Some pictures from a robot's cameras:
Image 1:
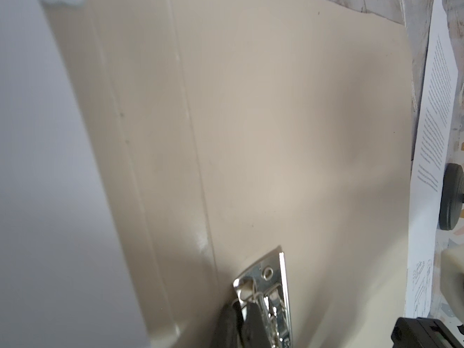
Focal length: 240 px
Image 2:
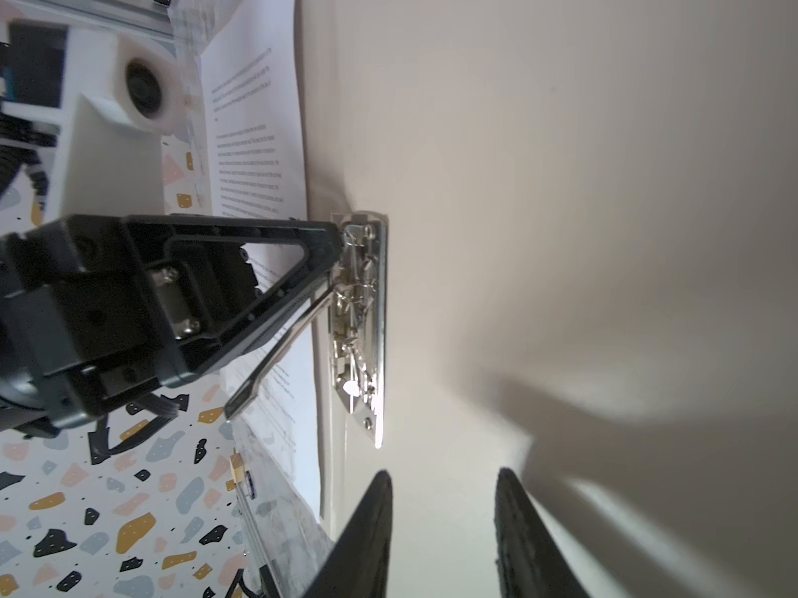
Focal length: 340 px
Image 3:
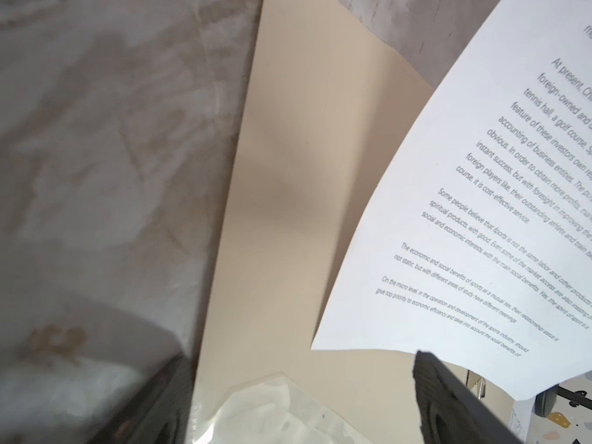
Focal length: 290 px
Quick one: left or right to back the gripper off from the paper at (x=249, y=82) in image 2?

Right.

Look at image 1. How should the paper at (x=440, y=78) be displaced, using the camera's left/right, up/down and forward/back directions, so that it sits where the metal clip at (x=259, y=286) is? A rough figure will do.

256 mm to the left, 173 mm down, 210 mm back.

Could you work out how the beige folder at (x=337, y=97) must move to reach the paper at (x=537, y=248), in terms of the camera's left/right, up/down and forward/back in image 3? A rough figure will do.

122 mm to the right, 66 mm down, 44 mm forward.

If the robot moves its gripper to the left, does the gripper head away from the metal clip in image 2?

No.

